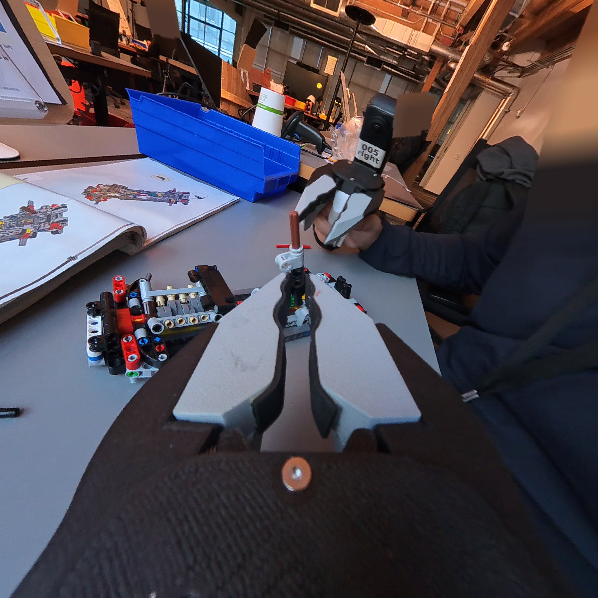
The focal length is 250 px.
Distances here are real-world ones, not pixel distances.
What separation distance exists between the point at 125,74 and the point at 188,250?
2.38 meters

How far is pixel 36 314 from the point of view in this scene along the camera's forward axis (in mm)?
182

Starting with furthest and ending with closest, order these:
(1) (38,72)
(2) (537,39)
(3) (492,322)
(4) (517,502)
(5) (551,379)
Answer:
1. (2) (537,39)
2. (1) (38,72)
3. (3) (492,322)
4. (5) (551,379)
5. (4) (517,502)

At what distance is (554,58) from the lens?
12.823ft

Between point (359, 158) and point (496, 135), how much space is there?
669.7cm

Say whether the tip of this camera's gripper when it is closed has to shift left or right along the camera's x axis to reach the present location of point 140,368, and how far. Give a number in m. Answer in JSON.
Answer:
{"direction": "left", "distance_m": 0.098}

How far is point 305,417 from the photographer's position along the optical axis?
18.7 centimetres

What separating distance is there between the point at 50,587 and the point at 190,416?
0.03 meters

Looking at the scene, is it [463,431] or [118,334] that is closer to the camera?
[463,431]

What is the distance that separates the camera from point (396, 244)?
424 millimetres

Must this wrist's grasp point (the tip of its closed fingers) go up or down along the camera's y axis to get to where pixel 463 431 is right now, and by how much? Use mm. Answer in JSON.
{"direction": "down", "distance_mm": 47}

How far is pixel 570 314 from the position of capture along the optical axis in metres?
0.22

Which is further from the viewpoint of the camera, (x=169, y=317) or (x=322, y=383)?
(x=169, y=317)

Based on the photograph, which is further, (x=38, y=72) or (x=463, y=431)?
(x=38, y=72)

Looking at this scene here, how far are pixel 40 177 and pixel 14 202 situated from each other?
12.1 centimetres

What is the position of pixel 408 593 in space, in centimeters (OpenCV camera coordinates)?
(1.6, 4.4, 3.7)

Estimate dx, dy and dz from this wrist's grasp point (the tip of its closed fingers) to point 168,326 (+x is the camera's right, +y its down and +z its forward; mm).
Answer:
(-89, 34, 18)

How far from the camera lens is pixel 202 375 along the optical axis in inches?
2.94

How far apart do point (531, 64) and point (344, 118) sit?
4558 mm

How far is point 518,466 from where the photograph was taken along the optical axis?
0.671 ft

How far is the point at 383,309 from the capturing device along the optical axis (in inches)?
13.50

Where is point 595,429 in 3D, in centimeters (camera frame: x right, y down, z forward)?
(20.6, 9.0, 17.5)

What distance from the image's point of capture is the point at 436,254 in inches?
17.10

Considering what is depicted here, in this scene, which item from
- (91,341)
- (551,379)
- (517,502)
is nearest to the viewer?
(517,502)

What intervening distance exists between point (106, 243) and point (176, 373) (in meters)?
0.21

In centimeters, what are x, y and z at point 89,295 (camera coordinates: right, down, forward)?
(-17.5, -0.3, 20.9)

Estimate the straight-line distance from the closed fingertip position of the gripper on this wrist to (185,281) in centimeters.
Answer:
15.9
